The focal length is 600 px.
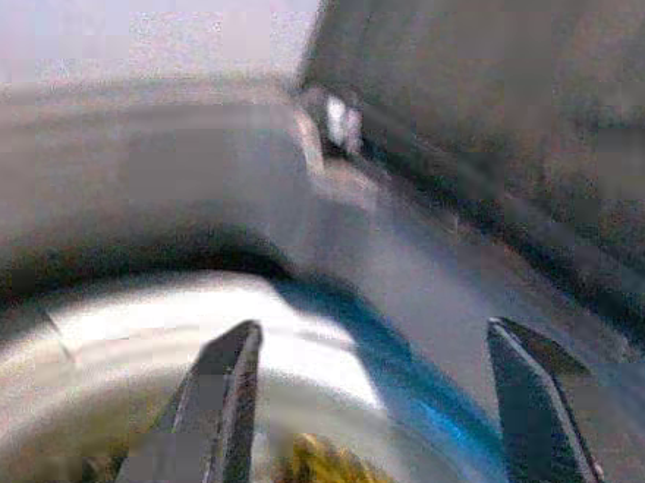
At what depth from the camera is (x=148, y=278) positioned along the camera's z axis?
354 millimetres

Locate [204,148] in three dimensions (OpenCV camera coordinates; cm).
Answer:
(-6.7, -5.3, 34.0)

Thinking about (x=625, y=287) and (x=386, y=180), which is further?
(x=386, y=180)

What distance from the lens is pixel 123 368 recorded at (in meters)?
0.333

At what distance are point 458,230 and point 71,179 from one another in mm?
201

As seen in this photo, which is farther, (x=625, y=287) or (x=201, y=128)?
(x=201, y=128)

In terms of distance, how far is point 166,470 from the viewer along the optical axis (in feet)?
0.237

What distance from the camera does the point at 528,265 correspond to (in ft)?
0.956

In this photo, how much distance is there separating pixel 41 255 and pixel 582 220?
27.0 cm

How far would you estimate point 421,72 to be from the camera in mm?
332

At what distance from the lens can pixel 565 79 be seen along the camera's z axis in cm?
27.4

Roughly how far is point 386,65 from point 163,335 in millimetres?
204

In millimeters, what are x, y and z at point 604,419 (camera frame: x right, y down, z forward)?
(37, 24, 78)

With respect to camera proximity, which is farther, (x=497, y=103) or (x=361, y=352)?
(x=361, y=352)

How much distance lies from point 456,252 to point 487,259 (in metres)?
0.017

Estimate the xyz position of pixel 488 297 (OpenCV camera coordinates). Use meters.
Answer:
(0.084, 0.029, 0.300)

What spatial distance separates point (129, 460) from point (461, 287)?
0.257 metres

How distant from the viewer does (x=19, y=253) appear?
11.81 inches

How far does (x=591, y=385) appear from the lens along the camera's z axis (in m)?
0.084

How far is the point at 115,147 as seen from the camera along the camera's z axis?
12.29 inches

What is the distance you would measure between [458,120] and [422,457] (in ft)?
0.684
